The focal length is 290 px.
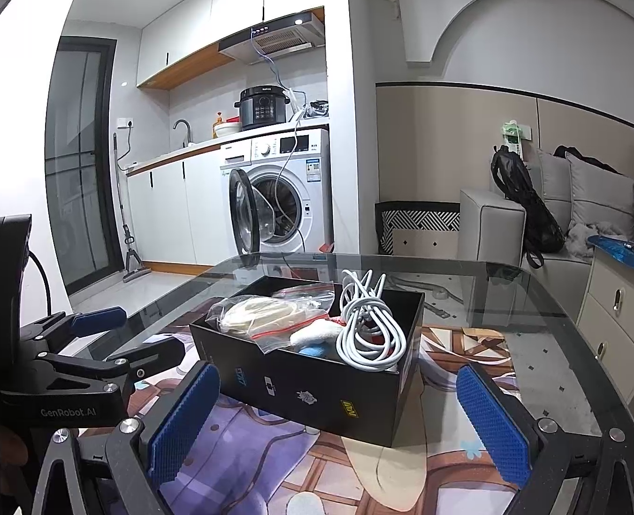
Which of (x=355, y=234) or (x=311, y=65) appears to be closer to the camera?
(x=355, y=234)

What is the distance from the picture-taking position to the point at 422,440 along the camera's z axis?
17.0cm

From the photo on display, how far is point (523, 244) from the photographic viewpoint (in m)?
0.869

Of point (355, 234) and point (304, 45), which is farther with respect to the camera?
point (304, 45)

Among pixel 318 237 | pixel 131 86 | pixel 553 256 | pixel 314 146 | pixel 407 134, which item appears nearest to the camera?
pixel 553 256

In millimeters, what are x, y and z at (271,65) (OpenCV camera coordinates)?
(-370, -1449, 1799)

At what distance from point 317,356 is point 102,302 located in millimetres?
2120

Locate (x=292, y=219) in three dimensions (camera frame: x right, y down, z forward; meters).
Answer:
(-0.121, -0.189, 1.411)

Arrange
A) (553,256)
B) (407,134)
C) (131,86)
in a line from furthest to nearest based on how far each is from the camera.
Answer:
1. (131,86)
2. (407,134)
3. (553,256)

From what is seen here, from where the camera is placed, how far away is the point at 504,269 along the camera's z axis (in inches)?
19.52

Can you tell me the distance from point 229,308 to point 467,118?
69.46 inches

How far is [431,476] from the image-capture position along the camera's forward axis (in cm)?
13.8

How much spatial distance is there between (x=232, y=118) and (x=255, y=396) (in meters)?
2.091

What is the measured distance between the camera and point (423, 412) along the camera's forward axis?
19.7 cm

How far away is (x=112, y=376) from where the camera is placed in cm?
11.3

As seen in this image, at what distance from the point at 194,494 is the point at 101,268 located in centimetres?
241.1

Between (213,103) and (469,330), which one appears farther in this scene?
(213,103)

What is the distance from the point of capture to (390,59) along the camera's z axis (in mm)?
1485

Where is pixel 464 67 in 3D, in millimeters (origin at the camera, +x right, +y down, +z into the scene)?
(880, -1225, 1332)

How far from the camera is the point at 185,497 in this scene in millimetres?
129

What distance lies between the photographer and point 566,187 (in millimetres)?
1018

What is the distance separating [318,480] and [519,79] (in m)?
2.078

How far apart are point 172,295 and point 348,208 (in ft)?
3.250
